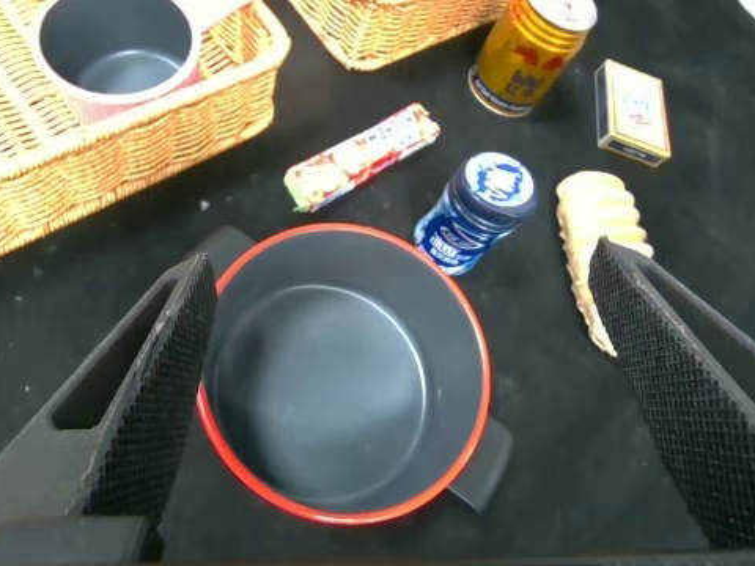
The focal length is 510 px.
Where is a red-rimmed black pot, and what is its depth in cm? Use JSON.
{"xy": [345, 392], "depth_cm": 30.2}
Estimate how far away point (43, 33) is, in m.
0.27
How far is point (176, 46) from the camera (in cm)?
32.0
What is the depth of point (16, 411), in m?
0.25
